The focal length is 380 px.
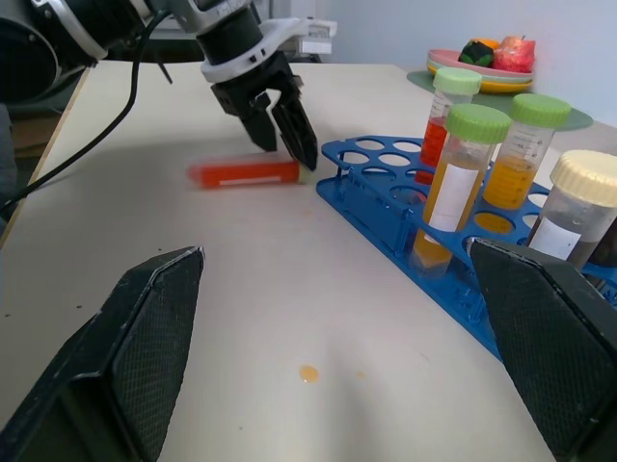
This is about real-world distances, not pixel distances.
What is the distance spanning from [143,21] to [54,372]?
0.310 meters

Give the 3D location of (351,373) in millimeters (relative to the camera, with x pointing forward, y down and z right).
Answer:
(207, 77, 26)

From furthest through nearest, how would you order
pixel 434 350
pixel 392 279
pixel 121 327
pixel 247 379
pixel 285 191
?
pixel 285 191
pixel 392 279
pixel 434 350
pixel 247 379
pixel 121 327

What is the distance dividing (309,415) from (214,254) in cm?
13.5

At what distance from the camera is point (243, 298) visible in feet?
0.804

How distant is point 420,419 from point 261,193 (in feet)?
0.741

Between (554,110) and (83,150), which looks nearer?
(554,110)

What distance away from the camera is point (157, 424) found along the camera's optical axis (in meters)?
0.069

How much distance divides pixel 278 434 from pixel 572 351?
148 mm

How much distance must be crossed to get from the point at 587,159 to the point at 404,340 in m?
0.132

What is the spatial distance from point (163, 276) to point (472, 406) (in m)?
0.185

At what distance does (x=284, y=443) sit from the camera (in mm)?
175

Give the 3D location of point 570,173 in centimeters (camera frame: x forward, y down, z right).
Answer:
(16.5, -2.5, 11.6)

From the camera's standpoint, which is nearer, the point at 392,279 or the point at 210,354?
the point at 210,354

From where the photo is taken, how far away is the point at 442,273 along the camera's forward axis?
0.861 ft

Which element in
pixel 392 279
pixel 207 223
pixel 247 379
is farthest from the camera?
pixel 207 223

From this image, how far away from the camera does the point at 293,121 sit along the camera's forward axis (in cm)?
32.7

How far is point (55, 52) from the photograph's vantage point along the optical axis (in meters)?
0.271

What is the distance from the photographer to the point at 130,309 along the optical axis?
0.215 feet

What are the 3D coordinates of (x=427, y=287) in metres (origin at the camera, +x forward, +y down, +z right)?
(0.261, 0.038, 0.085)

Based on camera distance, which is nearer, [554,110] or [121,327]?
[121,327]

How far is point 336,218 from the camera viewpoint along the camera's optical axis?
32.7 centimetres

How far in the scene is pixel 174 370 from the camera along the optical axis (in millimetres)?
77
